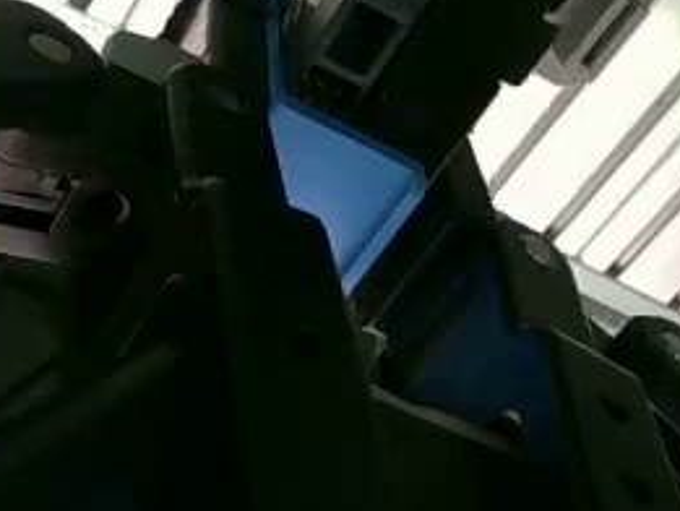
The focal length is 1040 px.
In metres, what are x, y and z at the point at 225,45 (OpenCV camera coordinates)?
(-0.014, -0.026, 0.124)

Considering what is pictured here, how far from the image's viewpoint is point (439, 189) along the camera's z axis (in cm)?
13.7

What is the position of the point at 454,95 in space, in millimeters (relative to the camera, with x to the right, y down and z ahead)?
(13, -18, 117)

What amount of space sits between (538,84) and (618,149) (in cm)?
5.2

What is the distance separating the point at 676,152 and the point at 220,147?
15.89 inches

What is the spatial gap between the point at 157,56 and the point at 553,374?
0.057 meters

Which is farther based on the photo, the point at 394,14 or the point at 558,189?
the point at 558,189

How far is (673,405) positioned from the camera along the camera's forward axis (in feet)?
0.384

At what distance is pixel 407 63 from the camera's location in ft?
0.377

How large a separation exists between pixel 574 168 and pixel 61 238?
0.393 meters

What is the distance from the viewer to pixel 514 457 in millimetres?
95

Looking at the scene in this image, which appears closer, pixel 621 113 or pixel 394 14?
pixel 394 14

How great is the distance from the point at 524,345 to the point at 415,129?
0.091ft

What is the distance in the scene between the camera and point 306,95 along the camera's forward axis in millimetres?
118

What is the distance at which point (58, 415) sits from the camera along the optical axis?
2.98 inches

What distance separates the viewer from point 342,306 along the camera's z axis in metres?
0.088

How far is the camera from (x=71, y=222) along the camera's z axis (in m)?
0.106

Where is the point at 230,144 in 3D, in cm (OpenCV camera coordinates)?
(-1.1, -1.1, 10.5)

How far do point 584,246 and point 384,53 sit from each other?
1.313 ft

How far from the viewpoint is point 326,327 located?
8.5 centimetres

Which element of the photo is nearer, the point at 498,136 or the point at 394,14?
the point at 394,14
